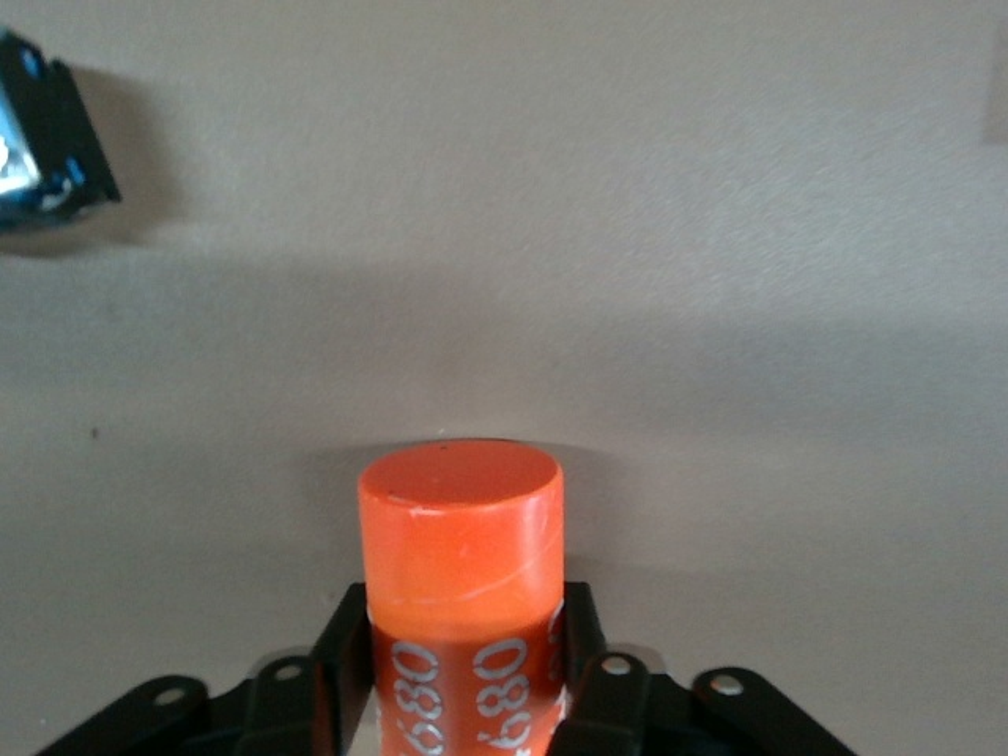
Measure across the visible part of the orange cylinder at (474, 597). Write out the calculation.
Physical size ~ 4.3 cm
Endpoints: (367, 597), (561, 597)
Size in the image = 561 - 367 = 194 px
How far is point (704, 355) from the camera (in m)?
0.159
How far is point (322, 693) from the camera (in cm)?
11.3
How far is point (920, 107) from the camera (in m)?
0.149
